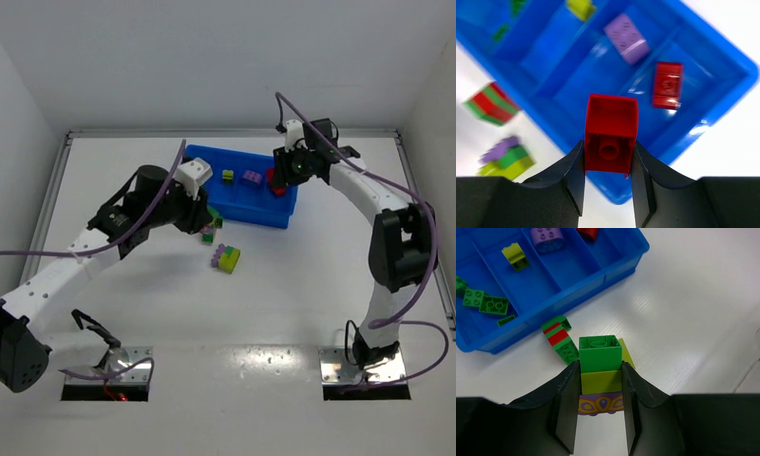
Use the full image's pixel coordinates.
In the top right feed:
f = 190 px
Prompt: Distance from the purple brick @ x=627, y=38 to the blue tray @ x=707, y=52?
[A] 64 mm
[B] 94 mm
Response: B

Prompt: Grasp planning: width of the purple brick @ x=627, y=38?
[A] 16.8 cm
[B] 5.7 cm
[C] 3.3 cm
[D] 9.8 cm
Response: C

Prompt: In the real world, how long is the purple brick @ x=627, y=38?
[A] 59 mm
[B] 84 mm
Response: A

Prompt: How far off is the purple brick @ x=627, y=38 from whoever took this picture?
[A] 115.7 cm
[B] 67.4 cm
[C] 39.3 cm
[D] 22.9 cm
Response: D

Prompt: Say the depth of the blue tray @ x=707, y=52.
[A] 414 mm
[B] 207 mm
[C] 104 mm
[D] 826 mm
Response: B

